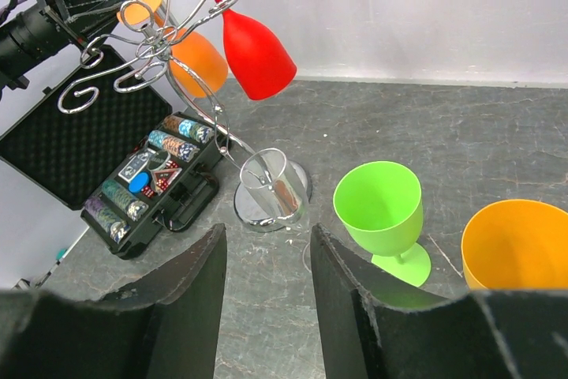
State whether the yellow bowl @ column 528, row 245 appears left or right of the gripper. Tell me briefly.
For the yellow bowl @ column 528, row 245, it's right.
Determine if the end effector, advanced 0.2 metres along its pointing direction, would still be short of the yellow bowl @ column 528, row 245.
no
